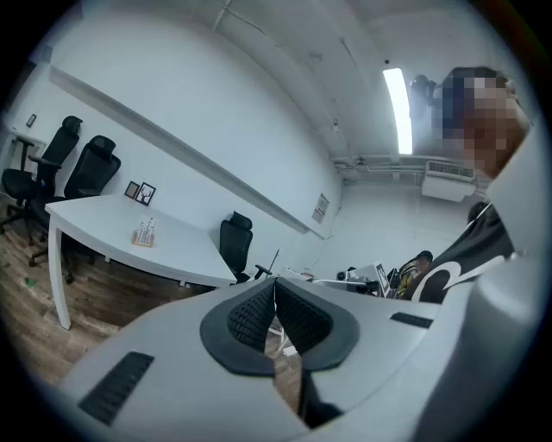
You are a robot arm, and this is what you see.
Find the real distance, not the image one, between pixel x=376, y=251 and pixel x=299, y=196. Answer in meters. Tell me briefly.

Best guess: 1.67 m.

Estimate the camera's range to pixel x=376, y=251. Answer in meters. Tell me briefly.

1.91 m, roughly.

How far away from the viewer does pixel x=291, y=240 sit? Answer in meters. Tell me briefly.

Around 2.23 m.

What's the depth of pixel x=248, y=182 in this frame? Answer in meters. Tell me briefly.

Somewhere near 1.43 m.

Looking at this photo, what's the depth of pixel x=283, y=258? Answer in meters. Tell me briefly.

Approximately 2.18 m.

Let me know the depth of pixel x=299, y=196. Answer in meters. Tell me briefly.

Around 1.98 m.

Tell me the distance from the viewpoint to pixel x=360, y=111. Answer in meters. Tell me briefly.

About 1.32 m.

